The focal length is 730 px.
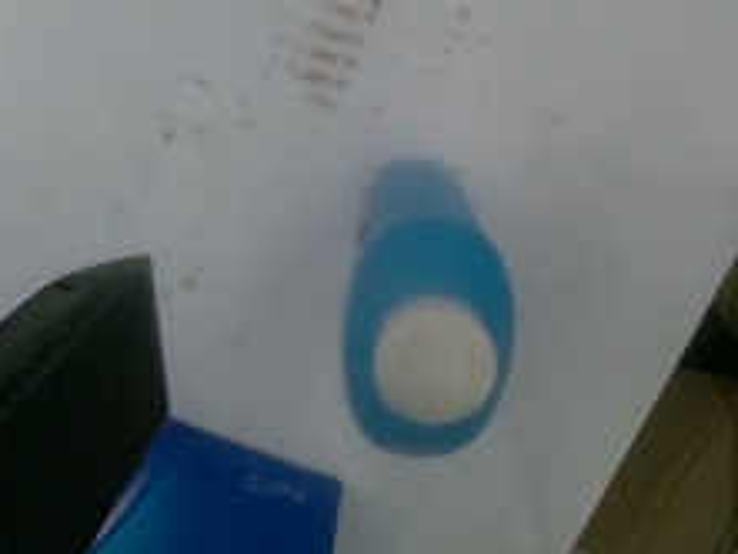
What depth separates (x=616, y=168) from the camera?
0.36 metres

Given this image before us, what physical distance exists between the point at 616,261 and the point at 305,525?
0.20 meters

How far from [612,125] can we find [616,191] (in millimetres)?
34

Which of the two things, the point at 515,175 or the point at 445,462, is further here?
the point at 445,462

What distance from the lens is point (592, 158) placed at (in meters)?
0.36

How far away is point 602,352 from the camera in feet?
1.27

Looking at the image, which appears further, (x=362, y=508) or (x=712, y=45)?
(x=362, y=508)

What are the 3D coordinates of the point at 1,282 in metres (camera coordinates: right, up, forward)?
(-0.189, -0.002, 0.383)

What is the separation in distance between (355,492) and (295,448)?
0.04 metres

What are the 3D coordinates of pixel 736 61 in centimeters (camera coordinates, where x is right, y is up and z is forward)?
(18.2, 10.7, 34.5)

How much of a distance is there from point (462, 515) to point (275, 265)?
17.6 cm

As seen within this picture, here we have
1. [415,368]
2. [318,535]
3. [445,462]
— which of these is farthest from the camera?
[445,462]

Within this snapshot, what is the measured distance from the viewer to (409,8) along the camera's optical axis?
342 millimetres

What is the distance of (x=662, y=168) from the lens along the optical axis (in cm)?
35.9

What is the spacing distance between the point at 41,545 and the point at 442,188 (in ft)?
0.89

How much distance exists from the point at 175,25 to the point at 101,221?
106mm

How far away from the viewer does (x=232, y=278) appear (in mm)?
380

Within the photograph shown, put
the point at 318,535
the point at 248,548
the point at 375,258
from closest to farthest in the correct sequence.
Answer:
the point at 375,258, the point at 248,548, the point at 318,535

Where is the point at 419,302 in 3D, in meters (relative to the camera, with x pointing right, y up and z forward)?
(0.014, -0.007, 0.194)

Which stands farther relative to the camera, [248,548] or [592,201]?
[592,201]

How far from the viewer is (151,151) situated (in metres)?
0.36

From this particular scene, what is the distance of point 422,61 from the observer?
0.35m

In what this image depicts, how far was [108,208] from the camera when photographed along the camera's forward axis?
37.2cm
